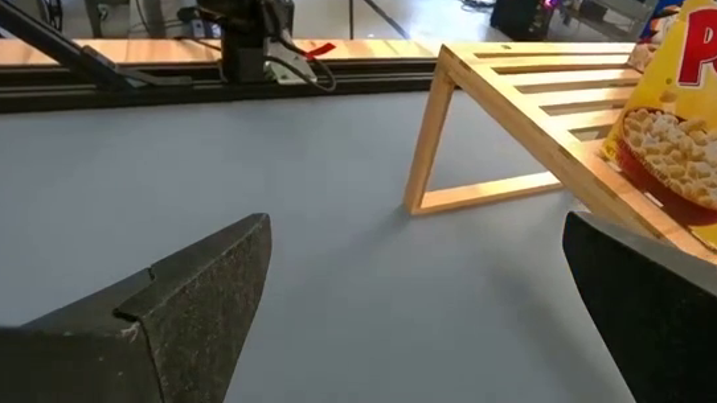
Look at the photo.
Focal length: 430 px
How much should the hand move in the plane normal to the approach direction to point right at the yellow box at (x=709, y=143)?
12.2 cm to the right and 0.2 cm up, then it's aligned.
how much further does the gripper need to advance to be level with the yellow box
Approx. 7.0 cm.
